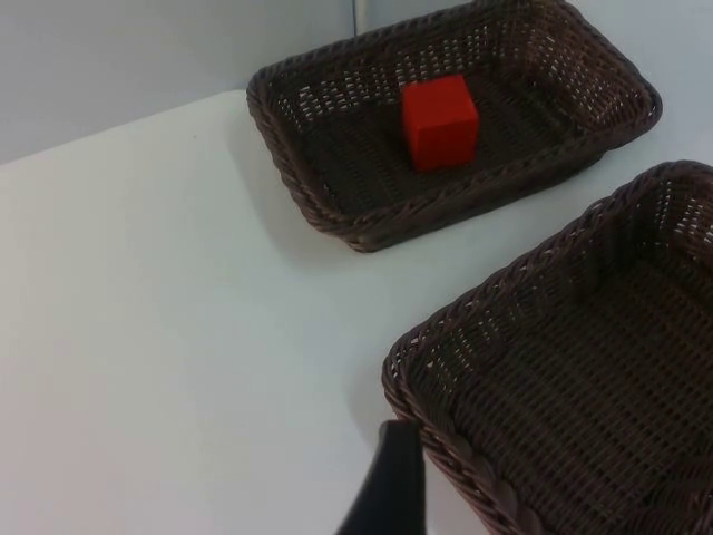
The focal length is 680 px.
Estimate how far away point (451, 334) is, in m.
0.441
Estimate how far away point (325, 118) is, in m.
0.599
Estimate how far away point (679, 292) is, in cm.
49.7
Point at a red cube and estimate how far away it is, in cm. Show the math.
Pixel: (441, 119)
Edge pixels: (432, 80), (450, 165)
Size in pixels = √((450 − 432)² + (165 − 80)²) = 87 px
Physical size ≈ 6.9 cm
Depth = focal length × physical size ÷ size in pixels = 680 × 6.9 ÷ 87 = 53.9 cm
